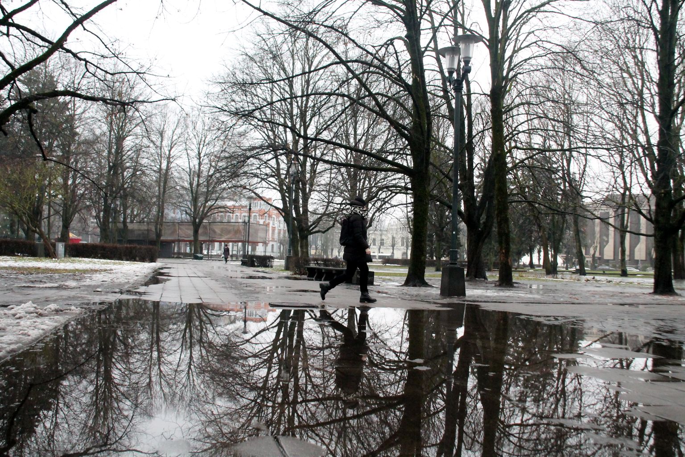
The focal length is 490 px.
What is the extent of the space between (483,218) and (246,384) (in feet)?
133

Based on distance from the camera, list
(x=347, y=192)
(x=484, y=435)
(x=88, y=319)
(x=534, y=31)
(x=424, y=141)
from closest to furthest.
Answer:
(x=484, y=435) → (x=88, y=319) → (x=424, y=141) → (x=534, y=31) → (x=347, y=192)

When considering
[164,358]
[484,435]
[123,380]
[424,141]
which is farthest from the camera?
[424,141]

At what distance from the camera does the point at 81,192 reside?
44219 millimetres

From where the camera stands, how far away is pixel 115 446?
101 inches

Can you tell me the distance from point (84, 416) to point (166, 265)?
35831 millimetres

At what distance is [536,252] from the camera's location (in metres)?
72.9

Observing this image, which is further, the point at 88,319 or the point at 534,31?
the point at 534,31

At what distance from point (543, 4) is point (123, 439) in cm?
1956

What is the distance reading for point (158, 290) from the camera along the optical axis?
39.9ft

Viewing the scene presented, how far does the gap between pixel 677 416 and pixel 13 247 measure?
3710 centimetres

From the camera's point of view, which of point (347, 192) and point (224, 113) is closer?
point (224, 113)

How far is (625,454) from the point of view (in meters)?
2.58

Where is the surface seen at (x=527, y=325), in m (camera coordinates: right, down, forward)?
(2.82, 1.48, 7.49)

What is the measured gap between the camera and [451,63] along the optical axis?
44.1 feet

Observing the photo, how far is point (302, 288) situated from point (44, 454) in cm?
1185

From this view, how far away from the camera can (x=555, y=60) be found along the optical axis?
1755 cm

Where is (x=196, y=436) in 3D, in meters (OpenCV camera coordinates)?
(-0.80, 1.15, 2.71)

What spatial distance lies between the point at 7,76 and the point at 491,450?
10027 mm

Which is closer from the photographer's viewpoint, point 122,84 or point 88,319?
point 88,319

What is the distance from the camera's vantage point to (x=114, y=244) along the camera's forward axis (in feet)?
127

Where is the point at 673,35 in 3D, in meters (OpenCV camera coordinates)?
(10.87, -6.35, 16.11)

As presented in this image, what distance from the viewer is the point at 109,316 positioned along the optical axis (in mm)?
7039
